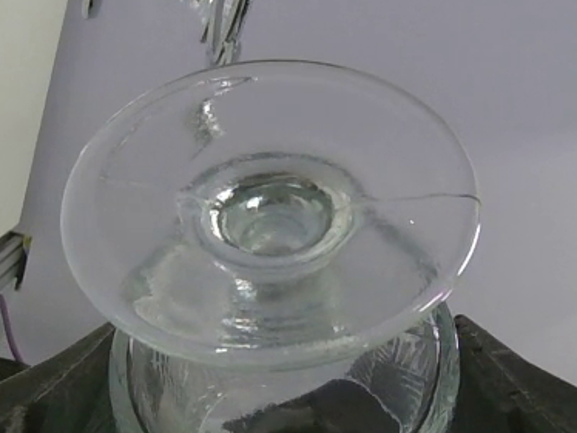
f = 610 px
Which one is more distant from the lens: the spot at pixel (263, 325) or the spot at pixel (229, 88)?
The spot at pixel (229, 88)
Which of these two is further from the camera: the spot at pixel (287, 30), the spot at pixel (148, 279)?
The spot at pixel (287, 30)
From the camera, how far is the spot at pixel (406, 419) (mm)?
109 millimeters
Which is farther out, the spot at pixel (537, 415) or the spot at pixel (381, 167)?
The spot at pixel (381, 167)
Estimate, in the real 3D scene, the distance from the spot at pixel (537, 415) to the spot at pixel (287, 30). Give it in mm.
774 millimeters
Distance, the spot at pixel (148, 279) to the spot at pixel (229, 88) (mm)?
42 millimeters
